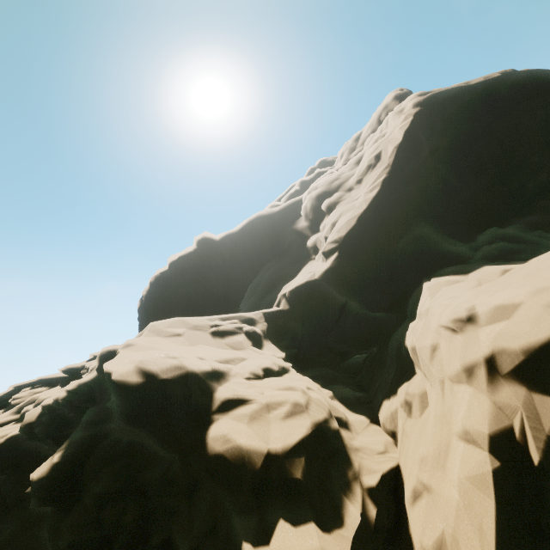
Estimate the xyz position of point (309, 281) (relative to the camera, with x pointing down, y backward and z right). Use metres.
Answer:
(0.38, -16.34, 2.07)

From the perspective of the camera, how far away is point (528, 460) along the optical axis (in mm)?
4812

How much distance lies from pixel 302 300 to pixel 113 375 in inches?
468

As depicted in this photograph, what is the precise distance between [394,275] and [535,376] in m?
7.98

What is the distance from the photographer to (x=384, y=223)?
15.5m

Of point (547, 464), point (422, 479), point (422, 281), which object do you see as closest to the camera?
point (547, 464)

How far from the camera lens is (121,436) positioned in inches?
280

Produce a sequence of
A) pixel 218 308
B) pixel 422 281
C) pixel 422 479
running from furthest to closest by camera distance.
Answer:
pixel 218 308 → pixel 422 281 → pixel 422 479

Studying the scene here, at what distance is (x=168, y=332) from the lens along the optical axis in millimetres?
10414

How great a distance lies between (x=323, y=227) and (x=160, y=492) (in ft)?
58.1

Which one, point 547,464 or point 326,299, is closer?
point 547,464

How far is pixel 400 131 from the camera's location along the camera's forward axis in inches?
749

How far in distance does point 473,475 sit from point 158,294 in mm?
33260

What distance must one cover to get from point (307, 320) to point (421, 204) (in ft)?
32.0

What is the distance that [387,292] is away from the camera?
12.7 meters

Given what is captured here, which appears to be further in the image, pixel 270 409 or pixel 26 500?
pixel 26 500

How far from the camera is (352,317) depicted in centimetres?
1391

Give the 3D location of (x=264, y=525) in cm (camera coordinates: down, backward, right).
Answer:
(452, -496, -19)

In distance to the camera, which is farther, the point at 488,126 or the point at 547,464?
the point at 488,126

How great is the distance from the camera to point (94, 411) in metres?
8.11

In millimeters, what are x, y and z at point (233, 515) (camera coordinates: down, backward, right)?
(4435, -5078, -770)

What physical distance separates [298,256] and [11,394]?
21.9 m

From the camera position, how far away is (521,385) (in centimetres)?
550
